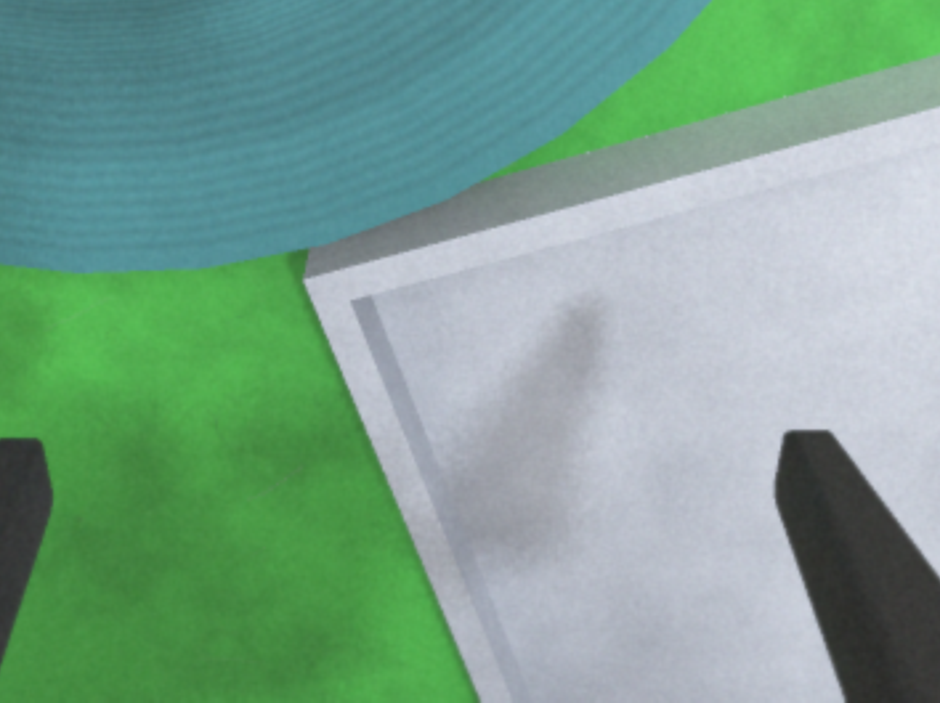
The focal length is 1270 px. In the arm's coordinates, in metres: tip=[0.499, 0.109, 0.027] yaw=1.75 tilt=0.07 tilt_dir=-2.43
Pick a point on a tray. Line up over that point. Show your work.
Tray: pixel (866, 322)
Where the gripper would land: (423, 255)
Offset right in the picture ~ 0.074 m
Offset up in the picture ~ -0.020 m
Picture right, in the arm's axes = (cos(yaw), sin(yaw)) = (cos(1.75), sin(1.75)) = (-0.178, 0.984)
Picture up, in the arm's axes = (-sin(yaw), cos(yaw)) = (-0.984, -0.178)
Move = offset right * picture right + offset up * picture up = 0.074 * (-0.178, 0.984) + (-0.020) * (-0.984, -0.178) = (0.007, 0.076) m
New position = tip + move = (0.499, 0.109) + (0.007, 0.076) = (0.506, 0.185) m
Distance to move = sqrt(0.007**2 + 0.076**2) = 0.076 m
Lined up to begin with (within 0.02 m)? 0.076 >= 0.02, so no
